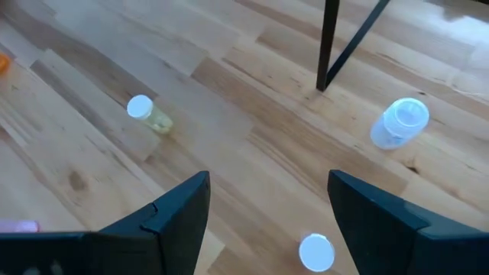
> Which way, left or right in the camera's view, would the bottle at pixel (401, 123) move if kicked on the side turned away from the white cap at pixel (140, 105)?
left
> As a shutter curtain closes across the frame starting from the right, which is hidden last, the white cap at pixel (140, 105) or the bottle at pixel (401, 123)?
the white cap
